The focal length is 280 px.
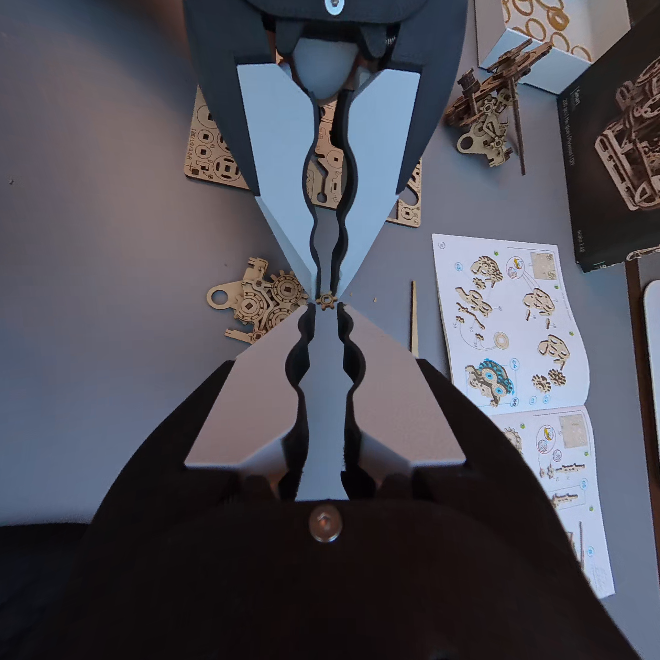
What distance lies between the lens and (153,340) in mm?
170

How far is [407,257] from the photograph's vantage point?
0.23 m

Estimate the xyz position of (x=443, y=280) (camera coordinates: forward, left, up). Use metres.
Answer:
(0.231, -0.095, 0.041)

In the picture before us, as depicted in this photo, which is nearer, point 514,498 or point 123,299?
point 514,498

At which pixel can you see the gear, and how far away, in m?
[326, 300], 0.165 m

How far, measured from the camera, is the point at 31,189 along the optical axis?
0.540 ft

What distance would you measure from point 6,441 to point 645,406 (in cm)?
49.7

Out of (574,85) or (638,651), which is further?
(574,85)

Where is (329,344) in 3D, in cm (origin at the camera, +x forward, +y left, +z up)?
(19.9, 0.0, -1.1)

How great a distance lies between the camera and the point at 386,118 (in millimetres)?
106

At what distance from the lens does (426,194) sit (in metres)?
0.24

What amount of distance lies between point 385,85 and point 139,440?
0.690 ft

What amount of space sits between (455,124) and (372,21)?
20.6 cm

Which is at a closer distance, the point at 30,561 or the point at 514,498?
the point at 514,498

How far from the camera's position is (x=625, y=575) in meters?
0.24

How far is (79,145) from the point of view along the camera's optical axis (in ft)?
0.57

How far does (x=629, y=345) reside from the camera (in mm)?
277

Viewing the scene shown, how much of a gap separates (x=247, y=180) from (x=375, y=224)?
0.193ft
